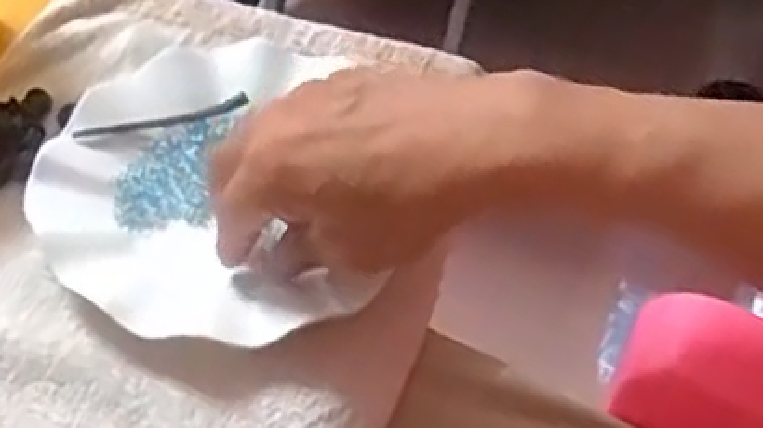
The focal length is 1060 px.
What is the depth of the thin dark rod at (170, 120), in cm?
54.3
